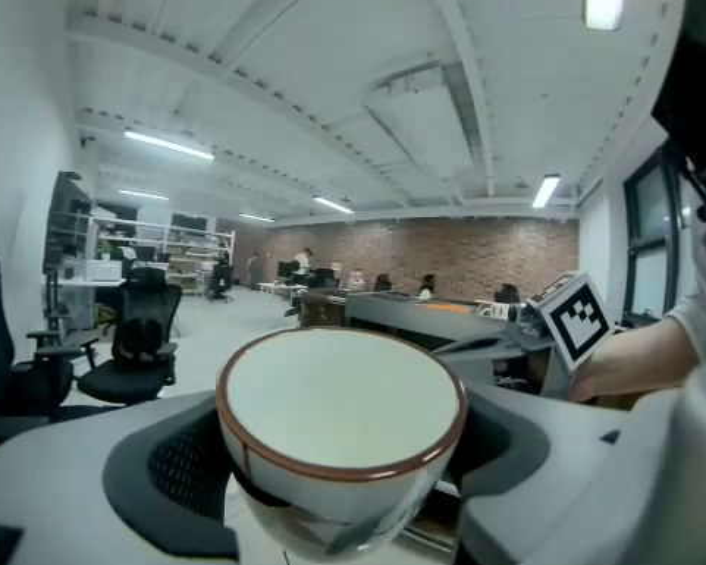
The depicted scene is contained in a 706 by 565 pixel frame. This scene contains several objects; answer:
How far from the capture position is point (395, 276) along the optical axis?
4.942 metres

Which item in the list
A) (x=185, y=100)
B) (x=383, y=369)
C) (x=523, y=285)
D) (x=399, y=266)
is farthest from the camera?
(x=399, y=266)

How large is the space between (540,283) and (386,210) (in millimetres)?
3511

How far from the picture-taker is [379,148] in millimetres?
2846

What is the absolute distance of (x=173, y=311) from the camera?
4.122 ft

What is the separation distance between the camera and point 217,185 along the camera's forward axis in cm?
408.8

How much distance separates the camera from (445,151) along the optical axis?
222.3 cm

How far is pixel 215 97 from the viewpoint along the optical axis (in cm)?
169.0

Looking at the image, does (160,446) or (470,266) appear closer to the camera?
(160,446)

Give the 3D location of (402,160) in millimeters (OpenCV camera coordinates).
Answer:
(780, -1857, 3107)

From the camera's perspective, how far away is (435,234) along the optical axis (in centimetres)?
447.6

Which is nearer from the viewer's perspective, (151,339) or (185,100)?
(151,339)

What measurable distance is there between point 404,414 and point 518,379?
0.634ft

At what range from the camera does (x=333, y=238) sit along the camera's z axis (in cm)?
541.0

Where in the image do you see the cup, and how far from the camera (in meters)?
[339,413], 0.063 meters

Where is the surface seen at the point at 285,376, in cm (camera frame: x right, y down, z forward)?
(-2.4, 3.4, 7.4)

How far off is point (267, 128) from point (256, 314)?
318.6 centimetres

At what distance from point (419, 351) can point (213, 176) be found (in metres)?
5.221
